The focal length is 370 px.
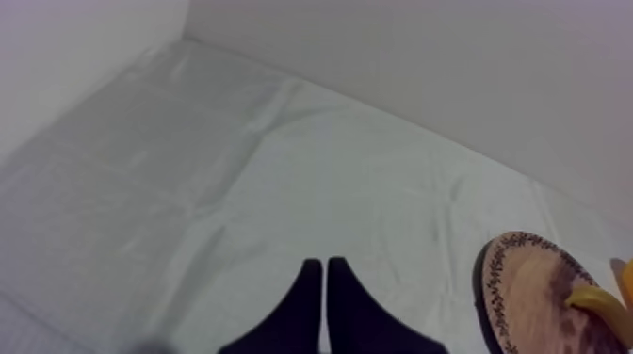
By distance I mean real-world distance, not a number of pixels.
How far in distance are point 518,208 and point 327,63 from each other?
37.6 centimetres

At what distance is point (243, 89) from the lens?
0.51 meters

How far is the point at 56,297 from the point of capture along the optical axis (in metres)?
0.24

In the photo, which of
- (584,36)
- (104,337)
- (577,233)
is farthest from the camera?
(577,233)

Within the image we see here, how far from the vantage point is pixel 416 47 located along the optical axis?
50.5 centimetres

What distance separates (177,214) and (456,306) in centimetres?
29.2

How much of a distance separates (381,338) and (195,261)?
26.9 cm

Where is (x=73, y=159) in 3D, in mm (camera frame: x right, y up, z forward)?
(-270, 23, 339)

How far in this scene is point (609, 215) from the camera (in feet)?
1.91

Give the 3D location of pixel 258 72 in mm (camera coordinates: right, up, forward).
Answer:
(-91, 169, 555)

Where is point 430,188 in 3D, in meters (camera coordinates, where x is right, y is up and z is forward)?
(0.149, -0.011, 0.464)

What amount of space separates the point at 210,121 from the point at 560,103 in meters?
0.54

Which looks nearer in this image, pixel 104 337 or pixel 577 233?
pixel 104 337

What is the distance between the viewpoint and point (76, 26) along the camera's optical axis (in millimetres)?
338

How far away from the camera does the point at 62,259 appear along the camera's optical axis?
264 millimetres

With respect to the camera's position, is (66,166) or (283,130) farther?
(283,130)

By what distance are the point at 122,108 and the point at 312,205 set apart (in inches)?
10.74

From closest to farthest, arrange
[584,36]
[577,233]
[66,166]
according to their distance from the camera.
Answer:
[66,166]
[584,36]
[577,233]

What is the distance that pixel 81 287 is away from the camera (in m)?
0.25

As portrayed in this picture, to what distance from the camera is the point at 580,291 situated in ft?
1.16

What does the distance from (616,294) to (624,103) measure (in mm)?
321

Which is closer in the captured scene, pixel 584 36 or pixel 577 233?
pixel 584 36

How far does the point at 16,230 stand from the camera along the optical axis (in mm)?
264
